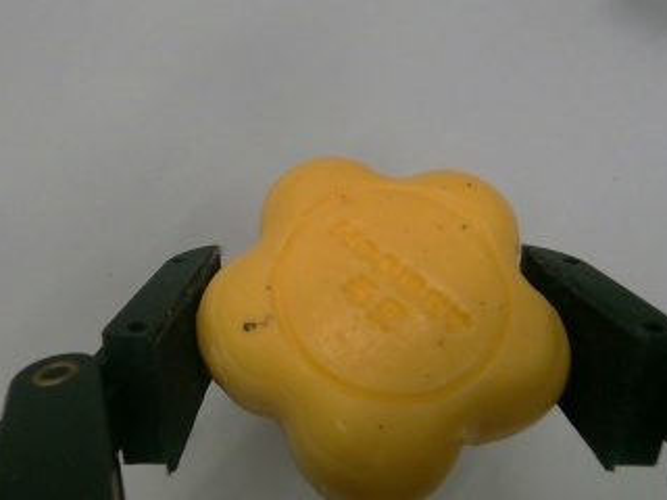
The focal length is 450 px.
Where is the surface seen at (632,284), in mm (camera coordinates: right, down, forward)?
(96, 11, 147)

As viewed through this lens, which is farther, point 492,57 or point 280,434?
point 492,57

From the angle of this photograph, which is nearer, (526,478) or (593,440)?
(593,440)

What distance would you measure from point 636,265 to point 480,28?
4.17 inches

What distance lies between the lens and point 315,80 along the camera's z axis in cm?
16.9

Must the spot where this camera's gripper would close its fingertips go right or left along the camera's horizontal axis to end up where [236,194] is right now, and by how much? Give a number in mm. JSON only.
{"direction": "left", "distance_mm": 39}

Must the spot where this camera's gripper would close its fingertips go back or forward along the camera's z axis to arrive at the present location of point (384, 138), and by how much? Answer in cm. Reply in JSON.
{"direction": "forward", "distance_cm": 4.8}

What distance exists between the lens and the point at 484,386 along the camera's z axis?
6.6cm

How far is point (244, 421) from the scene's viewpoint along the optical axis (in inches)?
5.07

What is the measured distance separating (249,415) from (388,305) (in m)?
0.080

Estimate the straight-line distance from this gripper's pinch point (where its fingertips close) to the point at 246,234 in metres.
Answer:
0.051

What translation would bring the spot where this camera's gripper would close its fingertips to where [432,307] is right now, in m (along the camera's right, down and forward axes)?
(0.008, 0.001, -0.046)

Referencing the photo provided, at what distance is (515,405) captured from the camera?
0.068m

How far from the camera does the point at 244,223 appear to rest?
0.149m

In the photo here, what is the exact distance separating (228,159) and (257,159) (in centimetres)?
1.0

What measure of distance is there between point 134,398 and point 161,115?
12.4 cm

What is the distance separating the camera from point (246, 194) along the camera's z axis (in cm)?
15.3

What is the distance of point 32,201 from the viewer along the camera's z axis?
151 millimetres

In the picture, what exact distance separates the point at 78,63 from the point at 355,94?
0.351ft

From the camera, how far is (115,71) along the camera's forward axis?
0.555 ft

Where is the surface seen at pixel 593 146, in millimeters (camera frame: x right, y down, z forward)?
(92, -37, 163)

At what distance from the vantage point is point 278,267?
2.88 inches

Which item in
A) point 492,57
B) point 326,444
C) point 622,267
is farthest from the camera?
point 492,57

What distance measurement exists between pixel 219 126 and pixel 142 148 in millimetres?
28

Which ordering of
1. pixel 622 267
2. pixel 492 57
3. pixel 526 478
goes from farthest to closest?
1. pixel 492 57
2. pixel 622 267
3. pixel 526 478

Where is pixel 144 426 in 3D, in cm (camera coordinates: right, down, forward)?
(-2.9, 2.7, 6.8)

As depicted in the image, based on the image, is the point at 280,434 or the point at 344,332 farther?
the point at 280,434
